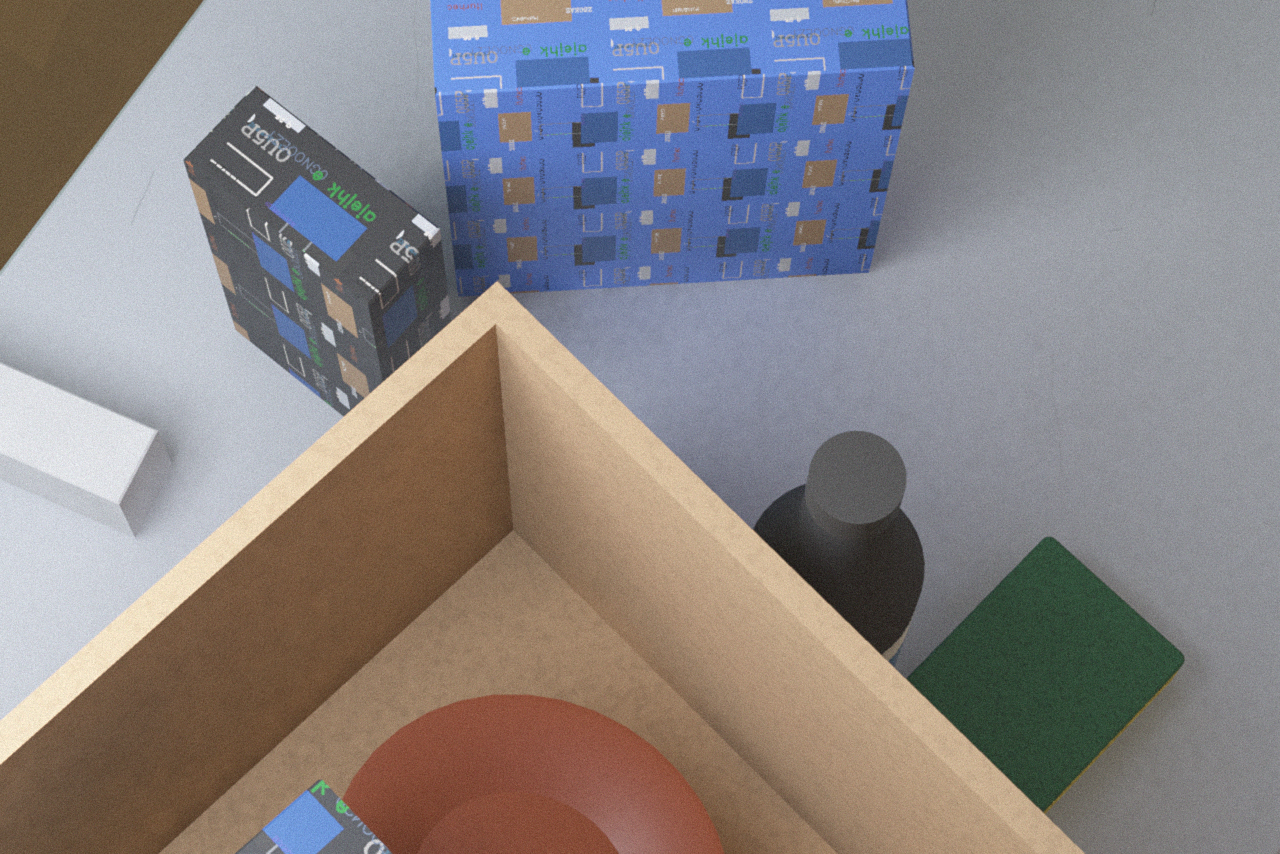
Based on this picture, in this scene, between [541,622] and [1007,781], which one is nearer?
[1007,781]

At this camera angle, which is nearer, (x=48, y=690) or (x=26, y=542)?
(x=48, y=690)

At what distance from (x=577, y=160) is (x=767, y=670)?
0.660ft

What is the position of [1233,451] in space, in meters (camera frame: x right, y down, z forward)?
(0.229, 0.009, 1.183)

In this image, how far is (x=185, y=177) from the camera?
1.215 m

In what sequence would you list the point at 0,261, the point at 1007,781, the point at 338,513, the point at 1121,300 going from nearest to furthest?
the point at 1007,781 → the point at 338,513 → the point at 1121,300 → the point at 0,261

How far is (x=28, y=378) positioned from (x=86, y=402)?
0.079 ft

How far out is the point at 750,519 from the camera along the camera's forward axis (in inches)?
46.13

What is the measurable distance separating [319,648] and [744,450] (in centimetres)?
19.5

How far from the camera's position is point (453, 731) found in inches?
41.30

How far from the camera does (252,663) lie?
40.71 inches

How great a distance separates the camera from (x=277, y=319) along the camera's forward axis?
1.130 meters

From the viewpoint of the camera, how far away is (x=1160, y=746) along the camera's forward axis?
1.144 meters

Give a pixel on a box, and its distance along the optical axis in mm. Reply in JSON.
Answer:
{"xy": [315, 252], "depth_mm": 1030}

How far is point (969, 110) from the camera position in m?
1.230

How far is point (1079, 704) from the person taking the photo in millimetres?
1122

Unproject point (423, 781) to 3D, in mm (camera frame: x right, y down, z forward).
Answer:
(-74, 120, 1041)

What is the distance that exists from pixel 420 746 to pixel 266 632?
6.8 centimetres
